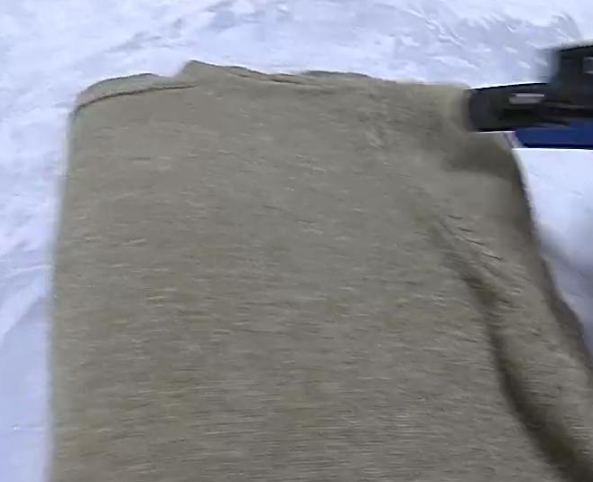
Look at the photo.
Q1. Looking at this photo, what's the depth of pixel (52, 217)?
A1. 10.3 in

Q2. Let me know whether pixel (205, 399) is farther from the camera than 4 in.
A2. yes

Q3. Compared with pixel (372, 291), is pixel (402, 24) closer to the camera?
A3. no

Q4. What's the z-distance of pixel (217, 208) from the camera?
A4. 8.6 in

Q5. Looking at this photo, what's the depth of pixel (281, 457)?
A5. 5.9 in

